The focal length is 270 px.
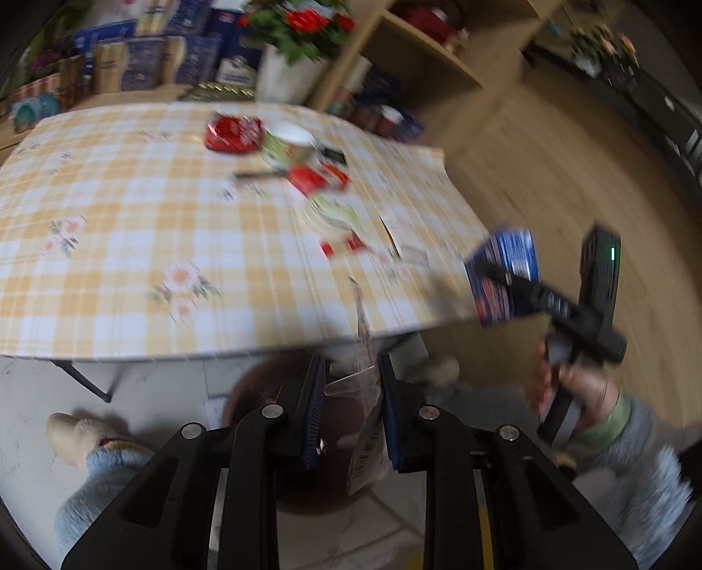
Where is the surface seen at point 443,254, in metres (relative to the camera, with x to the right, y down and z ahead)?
(0.177, -0.070, 0.484)

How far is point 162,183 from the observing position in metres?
0.275

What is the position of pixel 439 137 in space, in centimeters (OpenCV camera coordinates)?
(30.8, -52.6, 77.5)

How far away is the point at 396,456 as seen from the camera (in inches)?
2.63

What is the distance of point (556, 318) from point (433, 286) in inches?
9.87

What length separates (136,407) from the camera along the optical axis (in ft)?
1.541

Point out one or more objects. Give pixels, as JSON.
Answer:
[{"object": "thin printed plastic wrapper", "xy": [370, 447]}]

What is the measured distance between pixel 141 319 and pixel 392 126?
827 millimetres

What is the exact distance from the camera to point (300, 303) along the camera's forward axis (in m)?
0.282

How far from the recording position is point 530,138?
23.60 inches

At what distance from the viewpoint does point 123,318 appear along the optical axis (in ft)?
0.588

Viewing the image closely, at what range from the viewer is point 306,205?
0.361m

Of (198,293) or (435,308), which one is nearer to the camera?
(198,293)

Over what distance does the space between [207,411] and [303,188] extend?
52.3 centimetres

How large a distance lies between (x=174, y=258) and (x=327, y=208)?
0.694 ft

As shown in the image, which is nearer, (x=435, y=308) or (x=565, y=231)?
(x=435, y=308)

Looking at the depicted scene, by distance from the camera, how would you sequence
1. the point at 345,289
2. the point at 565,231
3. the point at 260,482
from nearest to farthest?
the point at 260,482 < the point at 345,289 < the point at 565,231

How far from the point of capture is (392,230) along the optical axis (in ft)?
1.448
